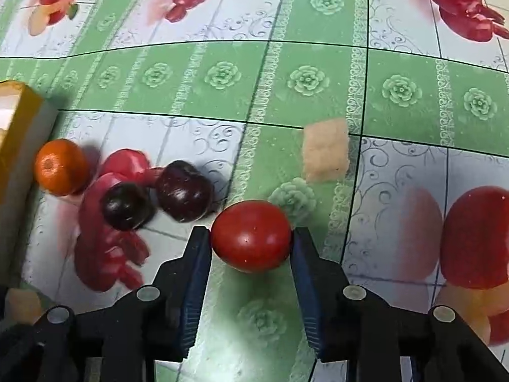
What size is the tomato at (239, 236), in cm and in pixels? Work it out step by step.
True span ≈ 3.1 cm
Edge pixels: (211, 236), (290, 236)
Span in the image = 290 - 211 = 79 px
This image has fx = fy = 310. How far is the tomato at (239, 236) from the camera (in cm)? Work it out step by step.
Depth = focal length × true span / span in the image = 310 × 3.1 / 79 = 12.2 cm
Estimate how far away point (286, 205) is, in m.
0.144
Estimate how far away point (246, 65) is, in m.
0.181
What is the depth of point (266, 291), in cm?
13.0
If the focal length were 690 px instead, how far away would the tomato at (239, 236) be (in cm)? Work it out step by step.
Depth = focal length × true span / span in the image = 690 × 3.1 / 79 = 27.1 cm
